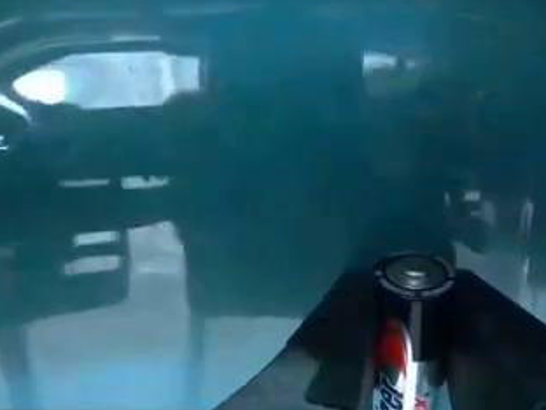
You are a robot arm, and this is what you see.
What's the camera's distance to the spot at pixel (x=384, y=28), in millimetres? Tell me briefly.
Maybe 98 millimetres.

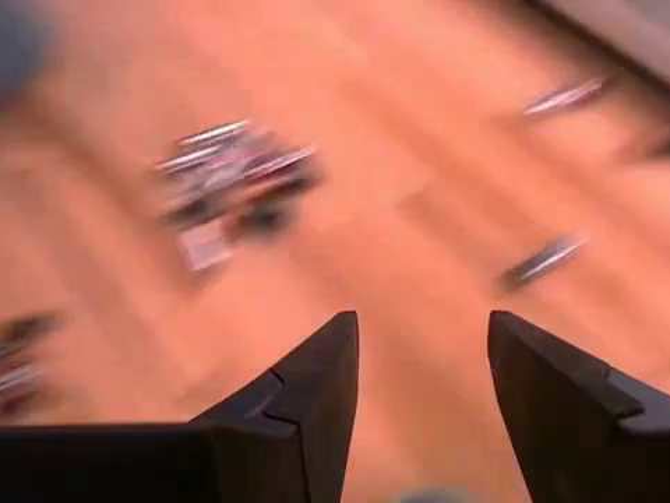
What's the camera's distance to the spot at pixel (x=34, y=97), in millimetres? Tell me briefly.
Maybe 455 millimetres.

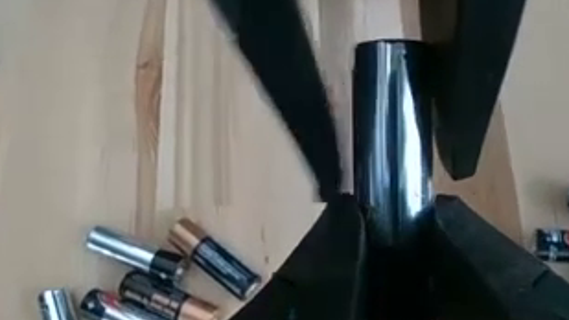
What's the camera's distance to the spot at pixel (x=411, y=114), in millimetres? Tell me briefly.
Maybe 97 millimetres.

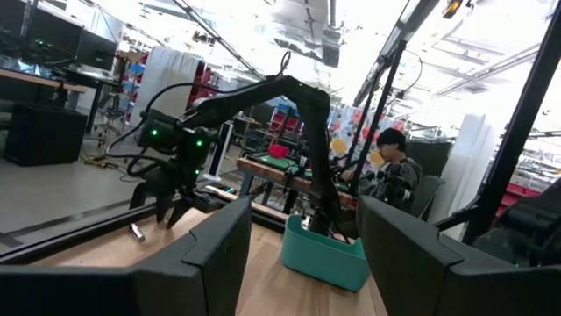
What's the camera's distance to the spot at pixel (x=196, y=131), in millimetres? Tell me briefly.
Maybe 548 millimetres.

